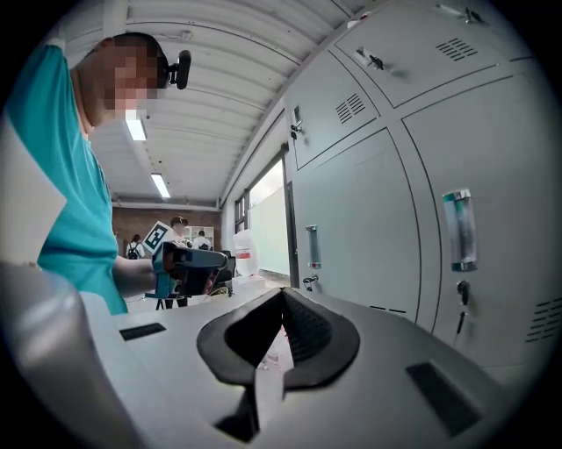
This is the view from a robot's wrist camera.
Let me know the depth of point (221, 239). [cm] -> 425.7 centimeters
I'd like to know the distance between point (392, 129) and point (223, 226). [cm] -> 448.4 centimeters
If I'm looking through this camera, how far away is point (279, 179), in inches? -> 79.3 inches
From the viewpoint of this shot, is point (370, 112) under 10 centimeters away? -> No
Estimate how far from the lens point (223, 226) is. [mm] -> 4097 millimeters
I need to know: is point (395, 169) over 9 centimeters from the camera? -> Yes
